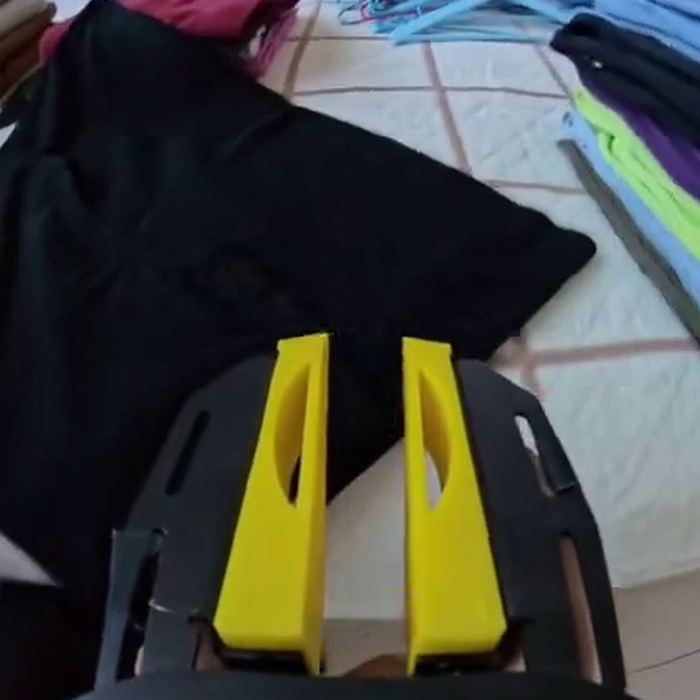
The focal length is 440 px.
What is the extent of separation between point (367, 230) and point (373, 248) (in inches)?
0.80

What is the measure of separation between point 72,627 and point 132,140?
480mm

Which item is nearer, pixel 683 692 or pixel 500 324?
pixel 500 324

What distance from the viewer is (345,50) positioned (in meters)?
0.560

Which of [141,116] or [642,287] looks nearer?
[642,287]

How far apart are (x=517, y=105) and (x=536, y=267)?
0.283 meters

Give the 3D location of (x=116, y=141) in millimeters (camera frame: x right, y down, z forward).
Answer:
(-264, -242, 436)

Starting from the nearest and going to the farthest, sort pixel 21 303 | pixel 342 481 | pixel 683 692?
pixel 342 481, pixel 21 303, pixel 683 692

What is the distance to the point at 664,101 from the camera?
0.268m

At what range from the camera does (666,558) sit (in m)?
0.242

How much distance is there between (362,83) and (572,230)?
0.324 meters

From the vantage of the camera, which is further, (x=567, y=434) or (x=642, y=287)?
(x=642, y=287)

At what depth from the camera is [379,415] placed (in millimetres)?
276

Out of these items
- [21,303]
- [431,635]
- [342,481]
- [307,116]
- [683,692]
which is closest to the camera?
[431,635]

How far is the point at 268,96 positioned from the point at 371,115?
0.122 metres

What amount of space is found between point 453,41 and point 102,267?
59.6 centimetres

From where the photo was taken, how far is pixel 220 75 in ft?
1.541

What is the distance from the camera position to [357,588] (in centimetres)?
26.5

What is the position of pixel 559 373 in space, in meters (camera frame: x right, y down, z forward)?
(0.149, 0.014, 0.289)

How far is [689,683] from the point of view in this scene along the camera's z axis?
1.893 feet

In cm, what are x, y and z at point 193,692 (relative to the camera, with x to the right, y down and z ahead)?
(-2.1, 4.3, 4.3)

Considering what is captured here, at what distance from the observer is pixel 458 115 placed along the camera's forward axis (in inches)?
18.21

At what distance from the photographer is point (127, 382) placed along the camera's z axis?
0.963 ft
